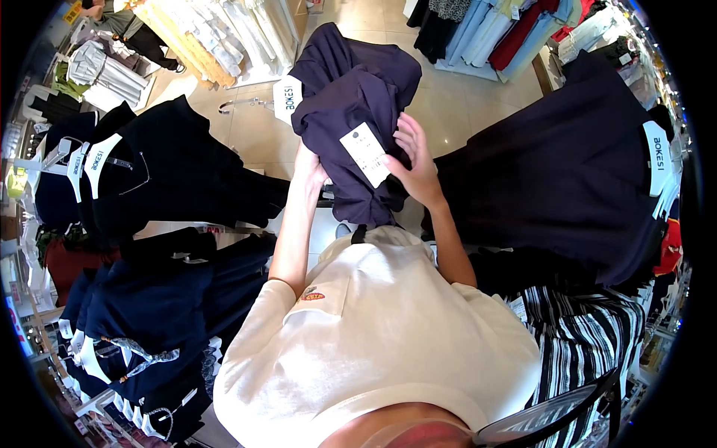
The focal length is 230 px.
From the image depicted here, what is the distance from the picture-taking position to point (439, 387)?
0.149 meters

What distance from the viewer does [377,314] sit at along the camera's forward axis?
0.883ft

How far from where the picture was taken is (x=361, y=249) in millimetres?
420

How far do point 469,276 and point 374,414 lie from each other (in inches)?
12.47

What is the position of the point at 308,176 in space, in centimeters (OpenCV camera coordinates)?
(-6.2, -5.5, 36.1)

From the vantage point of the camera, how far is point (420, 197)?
0.338m

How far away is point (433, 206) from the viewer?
33.8cm

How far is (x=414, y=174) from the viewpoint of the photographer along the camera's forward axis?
0.329 metres

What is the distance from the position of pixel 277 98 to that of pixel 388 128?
0.646 ft

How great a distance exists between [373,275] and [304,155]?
0.221 metres

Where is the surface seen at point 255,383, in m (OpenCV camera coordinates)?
(-0.095, 0.178, 0.173)

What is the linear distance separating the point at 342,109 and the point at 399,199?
0.255 meters

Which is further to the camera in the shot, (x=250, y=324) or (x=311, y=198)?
(x=311, y=198)

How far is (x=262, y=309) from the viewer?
0.303m

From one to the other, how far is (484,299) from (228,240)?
1.575m

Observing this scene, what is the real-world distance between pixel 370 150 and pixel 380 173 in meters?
0.041

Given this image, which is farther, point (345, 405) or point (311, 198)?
point (311, 198)

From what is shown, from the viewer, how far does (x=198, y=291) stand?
1.930 ft

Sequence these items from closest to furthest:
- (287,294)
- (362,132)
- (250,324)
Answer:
(250,324), (362,132), (287,294)

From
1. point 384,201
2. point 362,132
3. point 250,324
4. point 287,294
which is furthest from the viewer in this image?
point 384,201

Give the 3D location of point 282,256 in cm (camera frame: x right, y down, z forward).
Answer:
(-11.2, 8.0, 38.5)

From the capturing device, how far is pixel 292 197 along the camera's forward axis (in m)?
0.375

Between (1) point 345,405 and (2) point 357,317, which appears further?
(2) point 357,317
